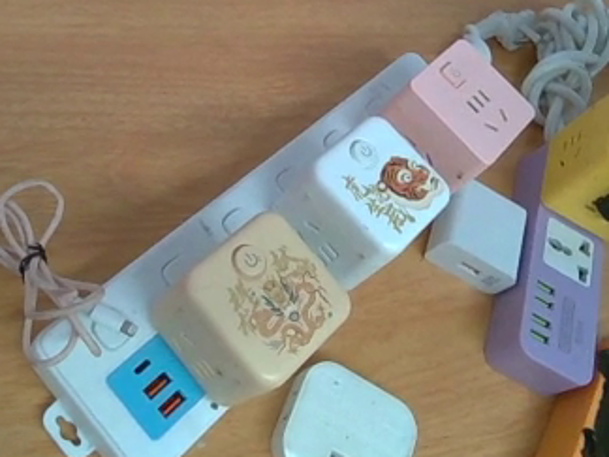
> Hey, if someone wanted to slide the purple power strip so it lines up with the gripper, would they push it right or left in the photo?
left
> Imagine someone sliding the beige cube at (250,313) over to the purple power strip. Right or left, in the image?
right
> The beige cube at (250,313) remains still. In the picture, must the white adapter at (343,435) travel down or up to get to it?
up
> Compared with the white adapter, is the gripper farther left?
yep
> For moving the purple power strip to the white adapter, state the direction in the image: up or down.
down
